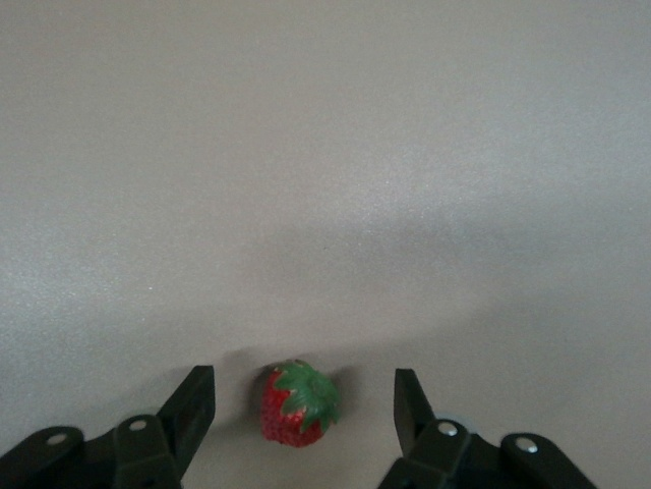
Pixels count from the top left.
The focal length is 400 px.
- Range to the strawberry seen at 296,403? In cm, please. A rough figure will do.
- 15 centimetres.
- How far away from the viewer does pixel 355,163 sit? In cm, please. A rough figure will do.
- 19 centimetres.
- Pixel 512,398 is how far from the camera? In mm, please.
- 193 millimetres.
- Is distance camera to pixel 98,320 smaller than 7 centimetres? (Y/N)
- N.
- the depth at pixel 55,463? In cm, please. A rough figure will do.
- 9 centimetres.
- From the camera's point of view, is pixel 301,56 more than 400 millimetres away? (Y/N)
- N.
